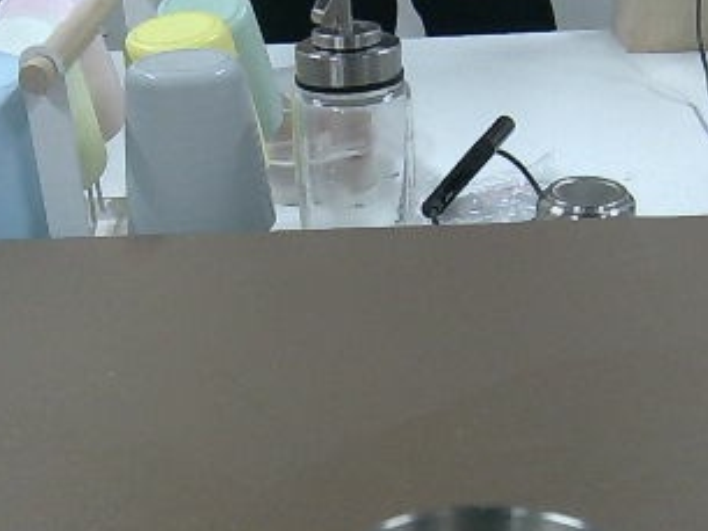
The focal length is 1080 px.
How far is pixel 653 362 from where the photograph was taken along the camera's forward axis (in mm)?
374

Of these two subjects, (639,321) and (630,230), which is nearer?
(639,321)

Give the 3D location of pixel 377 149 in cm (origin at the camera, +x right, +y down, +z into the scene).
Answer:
(1.1, -5.5, 52.4)

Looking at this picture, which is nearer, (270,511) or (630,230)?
(270,511)

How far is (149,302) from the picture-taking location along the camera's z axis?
1.409ft

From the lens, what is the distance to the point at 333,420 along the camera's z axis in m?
0.351

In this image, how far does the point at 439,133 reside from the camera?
89.0 cm

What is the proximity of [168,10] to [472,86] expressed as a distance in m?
0.422

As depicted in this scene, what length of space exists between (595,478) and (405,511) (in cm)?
5.8

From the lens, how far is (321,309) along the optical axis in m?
0.418

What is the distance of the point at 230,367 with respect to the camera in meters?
0.383

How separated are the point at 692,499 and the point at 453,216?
1.412 feet

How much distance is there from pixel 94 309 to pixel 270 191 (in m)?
0.157

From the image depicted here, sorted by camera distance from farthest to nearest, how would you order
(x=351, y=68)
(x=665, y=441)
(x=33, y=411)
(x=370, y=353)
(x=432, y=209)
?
(x=432, y=209) > (x=351, y=68) > (x=370, y=353) > (x=33, y=411) > (x=665, y=441)

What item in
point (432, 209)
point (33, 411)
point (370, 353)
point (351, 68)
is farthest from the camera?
point (432, 209)

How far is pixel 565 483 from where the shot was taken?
12.50 inches

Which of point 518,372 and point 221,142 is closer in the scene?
point 518,372

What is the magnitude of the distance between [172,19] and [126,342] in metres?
0.245

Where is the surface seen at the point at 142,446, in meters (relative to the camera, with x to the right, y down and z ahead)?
(-0.068, 0.058, 0.343)

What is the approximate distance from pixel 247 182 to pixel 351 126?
0.192 feet

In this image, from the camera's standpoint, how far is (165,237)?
481mm

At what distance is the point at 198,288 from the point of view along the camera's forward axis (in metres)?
0.438

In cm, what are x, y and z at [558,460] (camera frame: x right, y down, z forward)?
(6.3, 6.0, 32.7)
